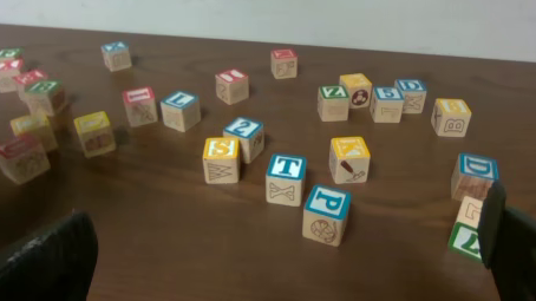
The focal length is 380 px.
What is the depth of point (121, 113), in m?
0.441
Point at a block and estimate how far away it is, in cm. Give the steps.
Location: (327, 205)
Opposite edges: (319, 241), (331, 189)
Size in pixels = √((331 - 319)² + (241 - 189)²) = 53 px
Actual size ≈ 4.0 cm
Distance = focal length × actual size / size in pixels = 380 × 4.0 / 53 = 28.7 cm
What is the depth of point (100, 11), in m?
0.643
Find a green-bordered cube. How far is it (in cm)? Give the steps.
Location: (332, 93)
Opposite edges: (333, 85), (333, 120)
Size in pixels = 120 - 85 = 35 px
Actual size ≈ 4.0 cm
Distance = focal length × actual size / size in pixels = 380 × 4.0 / 35 = 43.4 cm
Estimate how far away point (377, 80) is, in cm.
52.0
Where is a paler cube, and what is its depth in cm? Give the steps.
Location: (180, 105)
Opposite edges: (180, 91), (180, 131)
Size in pixels = 131 - 91 = 40 px
Actual size ≈ 4.3 cm
Distance = focal length × actual size / size in pixels = 380 × 4.3 / 40 = 40.9 cm
